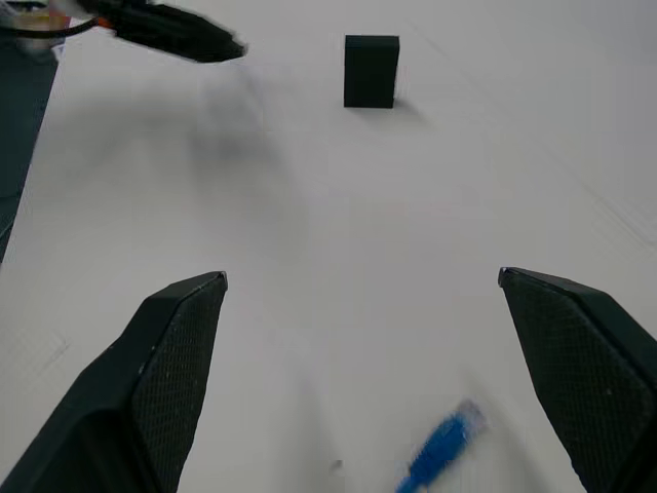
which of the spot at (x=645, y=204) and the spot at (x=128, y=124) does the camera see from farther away The spot at (x=128, y=124).
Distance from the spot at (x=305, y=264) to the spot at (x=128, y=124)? 21.1 cm.
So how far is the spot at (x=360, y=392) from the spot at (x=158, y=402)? 14.0 cm.
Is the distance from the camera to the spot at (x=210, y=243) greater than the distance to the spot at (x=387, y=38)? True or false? False.
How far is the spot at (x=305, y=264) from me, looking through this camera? 23.7 cm.
